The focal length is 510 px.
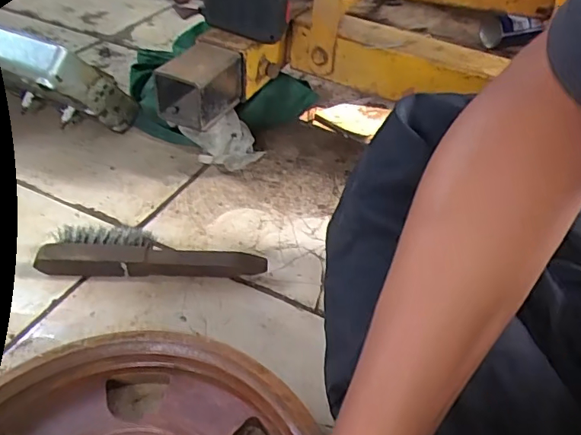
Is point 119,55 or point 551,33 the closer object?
point 551,33

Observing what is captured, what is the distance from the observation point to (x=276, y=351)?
48.5cm

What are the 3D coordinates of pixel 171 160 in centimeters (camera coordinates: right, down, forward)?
(-16.4, -7.9, 70.0)

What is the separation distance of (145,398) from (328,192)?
355 millimetres

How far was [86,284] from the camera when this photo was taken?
53.0cm

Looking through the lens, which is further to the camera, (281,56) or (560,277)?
(281,56)

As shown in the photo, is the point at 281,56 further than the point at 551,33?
Yes

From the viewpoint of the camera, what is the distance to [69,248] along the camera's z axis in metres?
0.52

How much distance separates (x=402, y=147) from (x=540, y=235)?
0.13m

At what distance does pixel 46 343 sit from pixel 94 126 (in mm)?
356

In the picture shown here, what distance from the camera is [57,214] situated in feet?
1.96

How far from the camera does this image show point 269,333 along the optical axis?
0.50m

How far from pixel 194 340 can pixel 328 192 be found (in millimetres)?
317

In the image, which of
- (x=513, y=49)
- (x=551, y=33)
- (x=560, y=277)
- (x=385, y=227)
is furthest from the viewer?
(x=513, y=49)

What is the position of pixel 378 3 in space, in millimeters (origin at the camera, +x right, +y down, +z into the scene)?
(197, -477, 1130)

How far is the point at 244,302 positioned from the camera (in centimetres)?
52.9

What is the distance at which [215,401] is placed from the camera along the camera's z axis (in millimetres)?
427

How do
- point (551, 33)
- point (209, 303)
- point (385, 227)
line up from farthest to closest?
point (209, 303) > point (385, 227) > point (551, 33)

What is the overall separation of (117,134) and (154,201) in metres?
0.15

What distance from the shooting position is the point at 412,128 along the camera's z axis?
376mm

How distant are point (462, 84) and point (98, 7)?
78.1 cm

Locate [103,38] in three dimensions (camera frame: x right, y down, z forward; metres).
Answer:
(-0.351, -0.336, 0.950)

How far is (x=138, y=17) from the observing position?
1.04 m
